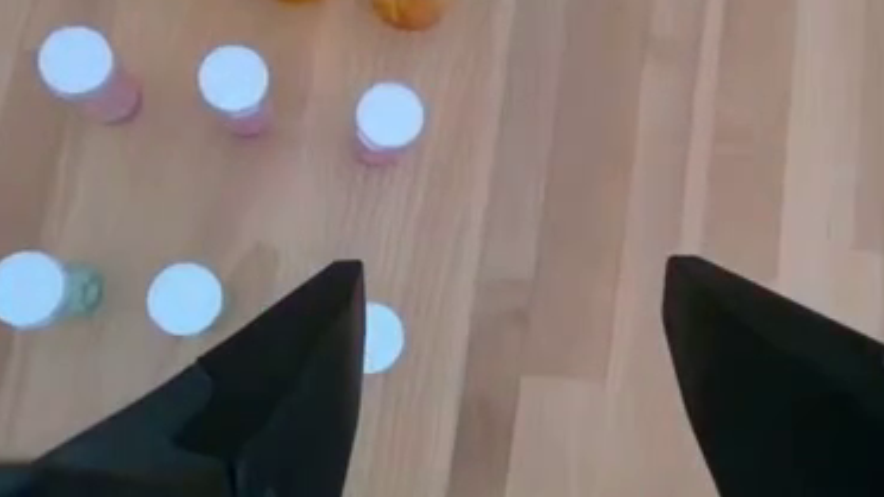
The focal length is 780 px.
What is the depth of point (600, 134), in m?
0.43
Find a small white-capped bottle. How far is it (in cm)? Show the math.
Position in the image: (229, 74)
Edge pixels: (200, 93), (267, 89)
Apparent size = √((267 - 200)² + (93 - 89)²) = 67 px
Real size ≈ 2.5 cm
Depth = focal length × real size / apparent size = 780 × 2.5 / 67 = 29.1 cm
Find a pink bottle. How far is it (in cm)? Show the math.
Position in the image: (81, 74)
Edge pixels: (62, 96), (114, 58)
Apparent size = √((114 - 62)² + (96 - 58)²) = 64 px
Real size ≈ 2.3 cm
Depth = focal length × real size / apparent size = 780 × 2.3 / 64 = 28.0 cm
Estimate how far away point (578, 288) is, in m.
0.42
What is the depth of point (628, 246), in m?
0.42
